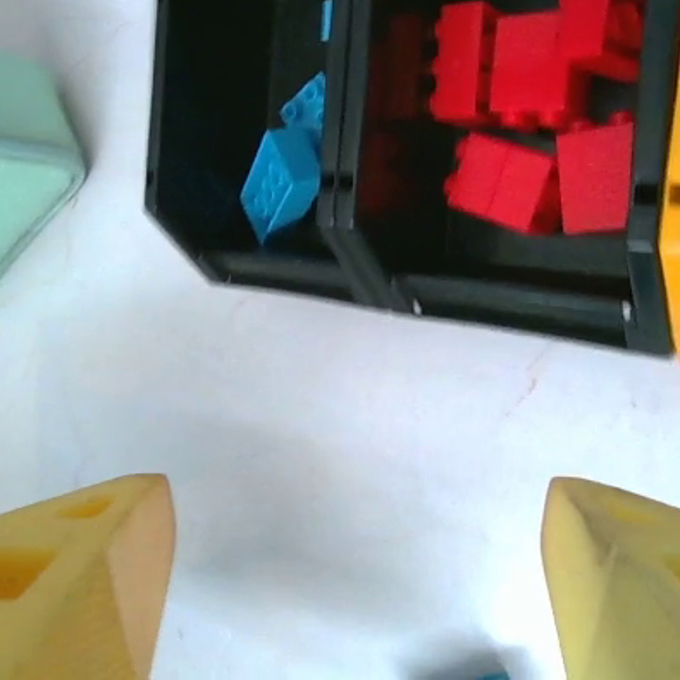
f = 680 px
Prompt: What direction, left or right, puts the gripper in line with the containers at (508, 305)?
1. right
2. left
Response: 1.

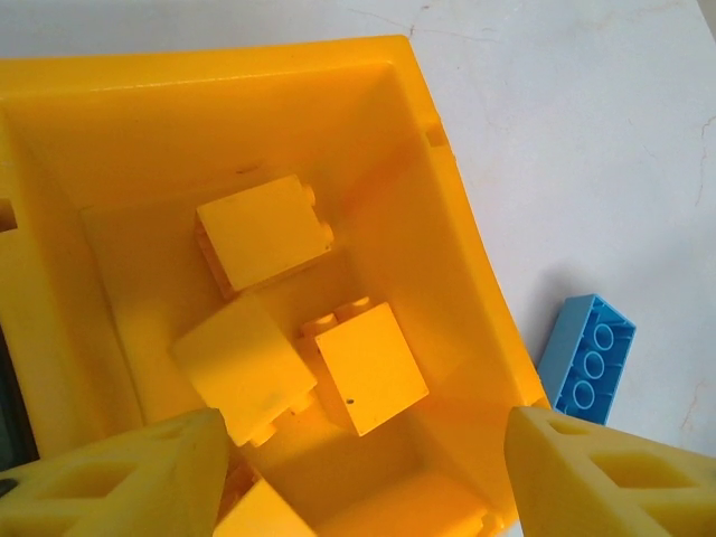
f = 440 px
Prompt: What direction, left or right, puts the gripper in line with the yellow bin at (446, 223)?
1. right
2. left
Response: 1.

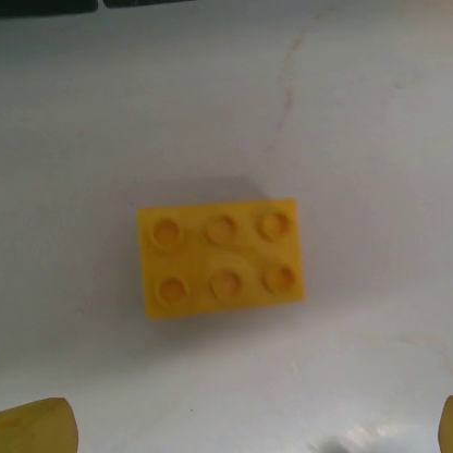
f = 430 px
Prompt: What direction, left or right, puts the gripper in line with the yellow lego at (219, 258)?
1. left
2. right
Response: 1.

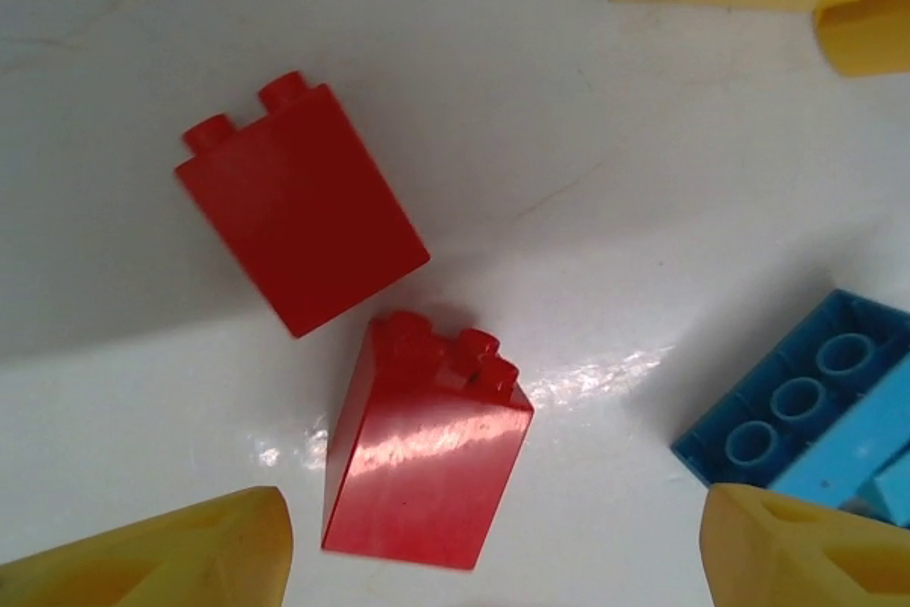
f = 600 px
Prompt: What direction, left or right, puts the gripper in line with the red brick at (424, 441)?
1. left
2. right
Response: 1.

